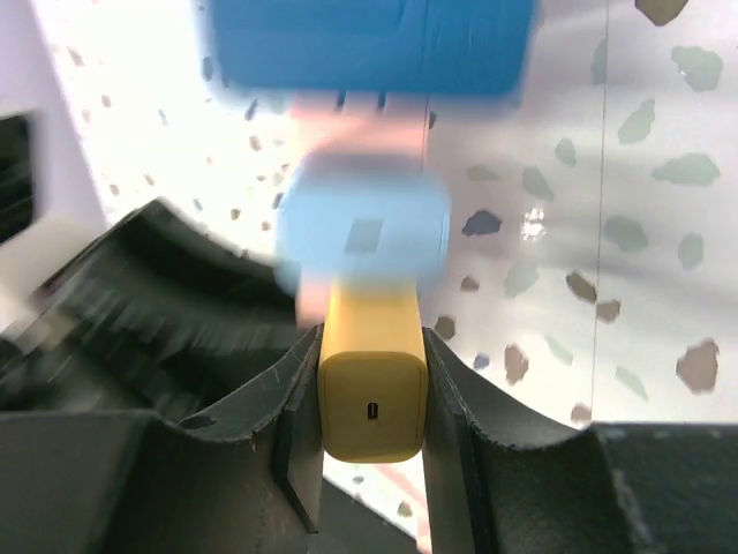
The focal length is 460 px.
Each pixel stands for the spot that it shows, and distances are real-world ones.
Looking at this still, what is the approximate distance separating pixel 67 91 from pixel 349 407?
579 millimetres

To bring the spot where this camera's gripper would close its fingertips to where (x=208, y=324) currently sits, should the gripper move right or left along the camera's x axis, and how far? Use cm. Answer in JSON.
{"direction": "left", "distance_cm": 5.6}

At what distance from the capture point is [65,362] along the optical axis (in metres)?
0.146

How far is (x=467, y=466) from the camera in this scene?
6.8 centimetres

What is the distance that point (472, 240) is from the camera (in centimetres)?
20.0

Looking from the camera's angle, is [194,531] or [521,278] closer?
[194,531]

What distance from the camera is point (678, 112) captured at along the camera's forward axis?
0.133 meters

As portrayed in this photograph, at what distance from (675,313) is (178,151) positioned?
360 millimetres

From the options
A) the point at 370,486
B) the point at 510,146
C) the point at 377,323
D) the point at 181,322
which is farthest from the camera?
the point at 370,486

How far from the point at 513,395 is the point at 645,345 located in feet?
0.221

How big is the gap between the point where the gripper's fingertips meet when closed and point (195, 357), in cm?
6.2

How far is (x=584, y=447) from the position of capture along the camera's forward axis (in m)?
0.037

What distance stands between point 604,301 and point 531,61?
0.091m

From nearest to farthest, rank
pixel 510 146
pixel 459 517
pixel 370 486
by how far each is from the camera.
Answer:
pixel 459 517 → pixel 510 146 → pixel 370 486

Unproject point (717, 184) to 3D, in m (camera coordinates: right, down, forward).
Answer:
(0.101, -0.030, 0.133)

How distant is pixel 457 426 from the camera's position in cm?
7.6

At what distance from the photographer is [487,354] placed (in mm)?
217

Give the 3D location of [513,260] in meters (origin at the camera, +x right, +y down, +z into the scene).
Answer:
(0.056, -0.010, 0.189)

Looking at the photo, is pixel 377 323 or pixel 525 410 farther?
pixel 377 323

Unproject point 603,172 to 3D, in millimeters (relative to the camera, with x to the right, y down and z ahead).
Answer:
(77, -38, 153)

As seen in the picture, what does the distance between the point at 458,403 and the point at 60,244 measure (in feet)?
0.528

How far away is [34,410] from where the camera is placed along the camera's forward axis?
0.563 ft

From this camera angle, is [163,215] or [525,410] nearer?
[525,410]

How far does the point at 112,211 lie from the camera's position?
1.787 ft

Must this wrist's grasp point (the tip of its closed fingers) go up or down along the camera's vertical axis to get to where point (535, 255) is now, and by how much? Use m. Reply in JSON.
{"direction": "up", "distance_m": 0.029}

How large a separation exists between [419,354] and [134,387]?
0.102 metres

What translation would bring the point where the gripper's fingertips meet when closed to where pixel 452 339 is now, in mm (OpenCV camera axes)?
(39, 10, 80)
